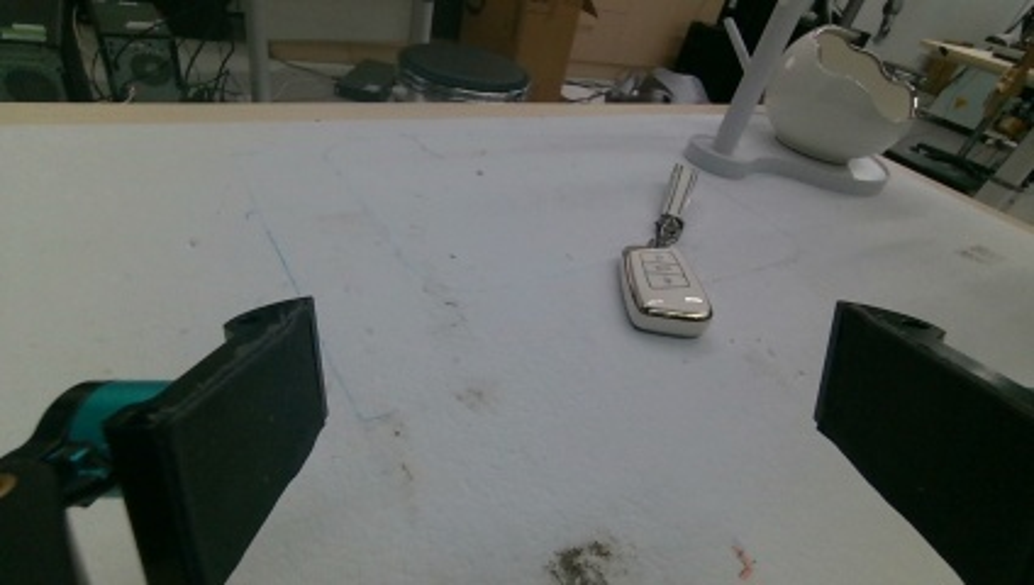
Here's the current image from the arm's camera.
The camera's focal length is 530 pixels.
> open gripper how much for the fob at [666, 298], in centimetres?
around 4.1 centimetres
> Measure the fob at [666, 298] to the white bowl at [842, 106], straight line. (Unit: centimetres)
around 33.6 centimetres
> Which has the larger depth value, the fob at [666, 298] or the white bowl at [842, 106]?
the white bowl
